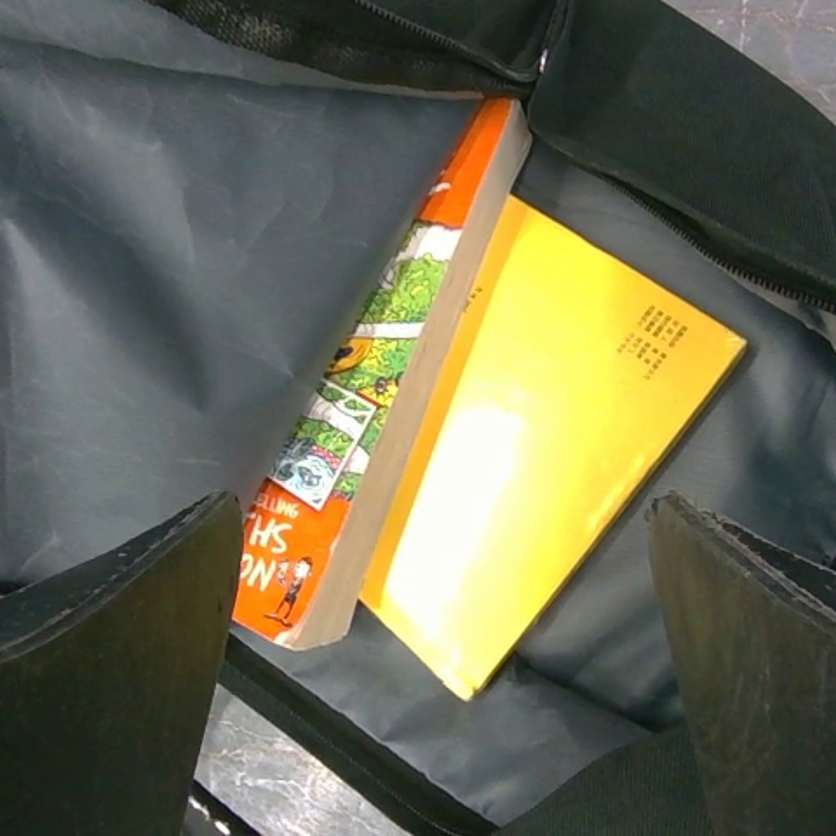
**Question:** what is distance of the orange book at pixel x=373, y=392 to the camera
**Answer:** About 244 mm

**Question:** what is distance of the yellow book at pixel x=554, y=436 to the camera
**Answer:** About 252 mm

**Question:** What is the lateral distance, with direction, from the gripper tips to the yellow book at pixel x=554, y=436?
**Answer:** Right by 36 mm

